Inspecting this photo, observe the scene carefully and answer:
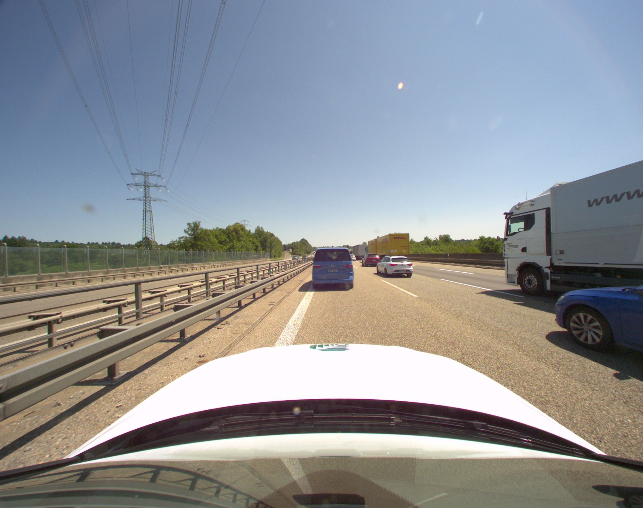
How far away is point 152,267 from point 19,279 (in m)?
14.0

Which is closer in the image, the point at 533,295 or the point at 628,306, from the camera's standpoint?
the point at 628,306

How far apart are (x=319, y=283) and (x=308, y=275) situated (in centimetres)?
717

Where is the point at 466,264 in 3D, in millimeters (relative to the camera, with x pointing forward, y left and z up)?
(26688, -15626, -1347)

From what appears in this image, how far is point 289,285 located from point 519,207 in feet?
32.8

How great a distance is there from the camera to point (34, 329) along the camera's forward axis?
416cm

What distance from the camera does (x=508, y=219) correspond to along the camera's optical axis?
32.1 ft

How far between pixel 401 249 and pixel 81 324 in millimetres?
28666

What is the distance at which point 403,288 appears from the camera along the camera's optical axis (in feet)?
34.8

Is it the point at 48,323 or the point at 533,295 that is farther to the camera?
the point at 533,295

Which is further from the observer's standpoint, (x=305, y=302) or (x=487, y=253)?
(x=487, y=253)

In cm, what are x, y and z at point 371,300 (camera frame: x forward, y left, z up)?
(787, -148, -154)

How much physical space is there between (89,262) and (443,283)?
31.9 meters

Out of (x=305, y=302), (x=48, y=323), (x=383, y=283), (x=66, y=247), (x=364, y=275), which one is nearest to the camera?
(x=48, y=323)

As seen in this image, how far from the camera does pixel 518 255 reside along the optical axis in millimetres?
9247

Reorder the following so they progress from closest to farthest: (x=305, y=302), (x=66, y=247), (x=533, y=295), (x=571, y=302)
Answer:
(x=571, y=302)
(x=305, y=302)
(x=533, y=295)
(x=66, y=247)

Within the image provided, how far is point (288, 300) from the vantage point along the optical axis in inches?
325

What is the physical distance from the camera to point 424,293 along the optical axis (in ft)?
30.4

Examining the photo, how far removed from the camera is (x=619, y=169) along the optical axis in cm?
599

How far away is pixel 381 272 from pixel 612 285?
1568cm

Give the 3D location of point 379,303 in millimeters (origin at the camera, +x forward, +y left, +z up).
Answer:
(7364, -1647, -1552)

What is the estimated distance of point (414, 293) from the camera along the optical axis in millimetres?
9152

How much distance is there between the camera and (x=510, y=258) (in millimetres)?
9671
